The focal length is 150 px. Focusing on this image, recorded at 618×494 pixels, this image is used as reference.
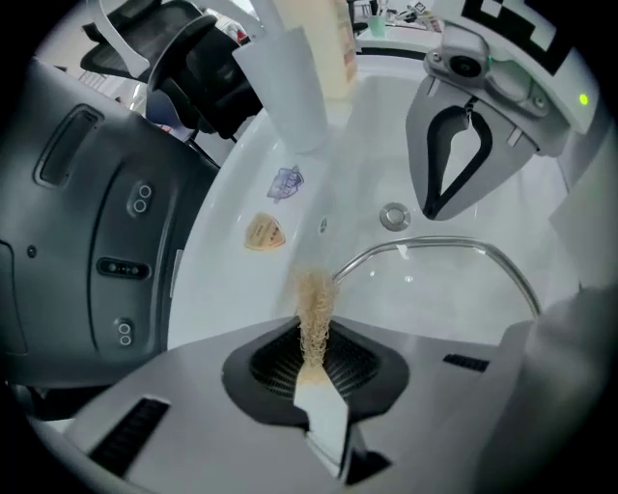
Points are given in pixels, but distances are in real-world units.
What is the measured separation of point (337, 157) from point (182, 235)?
0.302 metres

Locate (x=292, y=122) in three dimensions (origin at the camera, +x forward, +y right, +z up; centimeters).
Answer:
(10.9, -1.5, 11.3)

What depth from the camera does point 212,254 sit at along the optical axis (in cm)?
13.6

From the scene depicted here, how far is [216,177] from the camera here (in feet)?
0.452

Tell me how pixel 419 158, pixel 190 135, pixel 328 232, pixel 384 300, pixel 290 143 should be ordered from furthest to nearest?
pixel 190 135, pixel 384 300, pixel 328 232, pixel 290 143, pixel 419 158

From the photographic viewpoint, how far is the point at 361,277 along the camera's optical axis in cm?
23.5

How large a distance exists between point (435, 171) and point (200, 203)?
0.374m

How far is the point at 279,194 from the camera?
0.143m

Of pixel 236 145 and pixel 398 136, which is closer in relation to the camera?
pixel 236 145

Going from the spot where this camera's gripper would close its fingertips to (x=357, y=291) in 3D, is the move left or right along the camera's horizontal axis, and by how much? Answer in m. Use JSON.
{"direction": "right", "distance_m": 0.072}

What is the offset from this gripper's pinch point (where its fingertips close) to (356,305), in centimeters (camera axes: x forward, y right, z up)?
(11.1, 7.0, -4.4)

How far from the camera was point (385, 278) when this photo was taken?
228 mm

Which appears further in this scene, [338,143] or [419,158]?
[338,143]

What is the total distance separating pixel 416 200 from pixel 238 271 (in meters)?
0.329

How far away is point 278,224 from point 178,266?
0.250 m

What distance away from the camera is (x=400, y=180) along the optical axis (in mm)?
261

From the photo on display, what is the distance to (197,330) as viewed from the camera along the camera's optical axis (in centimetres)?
12.6

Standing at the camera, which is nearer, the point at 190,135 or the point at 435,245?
the point at 435,245

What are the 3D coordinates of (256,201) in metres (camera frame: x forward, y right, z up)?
(0.146, -0.056, 0.048)

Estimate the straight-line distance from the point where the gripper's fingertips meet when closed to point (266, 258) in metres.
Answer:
0.068

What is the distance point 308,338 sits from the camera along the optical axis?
0.083 meters

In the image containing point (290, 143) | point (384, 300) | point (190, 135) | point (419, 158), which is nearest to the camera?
point (419, 158)

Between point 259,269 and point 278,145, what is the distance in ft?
0.464

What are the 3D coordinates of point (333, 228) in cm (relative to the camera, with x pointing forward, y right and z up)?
(19.0, 3.3, 2.3)

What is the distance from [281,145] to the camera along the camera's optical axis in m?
0.148

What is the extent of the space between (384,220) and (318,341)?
253mm

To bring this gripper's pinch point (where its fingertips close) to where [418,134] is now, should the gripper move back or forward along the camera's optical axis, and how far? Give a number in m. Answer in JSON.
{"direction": "back", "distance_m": 0.027}
